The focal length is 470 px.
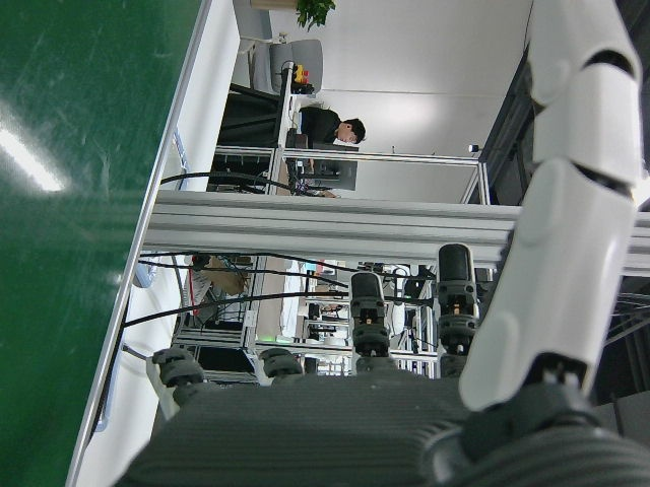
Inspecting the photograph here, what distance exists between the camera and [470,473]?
0.128m

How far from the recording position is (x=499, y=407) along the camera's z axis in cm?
14.5

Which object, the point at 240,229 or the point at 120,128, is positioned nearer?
the point at 120,128

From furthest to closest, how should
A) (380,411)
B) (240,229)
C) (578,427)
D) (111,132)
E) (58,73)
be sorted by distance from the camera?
(240,229) > (111,132) > (58,73) > (380,411) > (578,427)

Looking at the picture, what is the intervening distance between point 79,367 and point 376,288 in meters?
0.225

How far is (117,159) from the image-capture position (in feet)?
0.923

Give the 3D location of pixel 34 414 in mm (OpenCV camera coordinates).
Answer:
(-134, 77, 215)

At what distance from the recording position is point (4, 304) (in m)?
0.189

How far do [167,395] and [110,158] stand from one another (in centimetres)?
13.9

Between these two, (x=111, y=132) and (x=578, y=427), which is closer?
(x=578, y=427)

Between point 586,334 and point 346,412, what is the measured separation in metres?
0.077

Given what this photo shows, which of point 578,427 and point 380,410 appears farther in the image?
point 380,410

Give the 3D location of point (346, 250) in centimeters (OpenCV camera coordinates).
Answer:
(2.0, 0.3, 47.2)

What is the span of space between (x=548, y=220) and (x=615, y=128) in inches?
1.50

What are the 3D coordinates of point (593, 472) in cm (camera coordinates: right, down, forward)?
(6.8, 5.8, 12.0)

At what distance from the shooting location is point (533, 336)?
0.140 meters

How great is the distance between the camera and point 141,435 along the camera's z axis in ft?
3.268

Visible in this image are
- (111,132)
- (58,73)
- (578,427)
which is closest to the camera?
(578,427)

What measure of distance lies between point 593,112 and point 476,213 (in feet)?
1.070

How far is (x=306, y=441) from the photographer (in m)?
0.137

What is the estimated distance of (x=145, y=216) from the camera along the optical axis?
1.083ft

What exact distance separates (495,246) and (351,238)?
141 mm

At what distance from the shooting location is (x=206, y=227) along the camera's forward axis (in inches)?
18.88
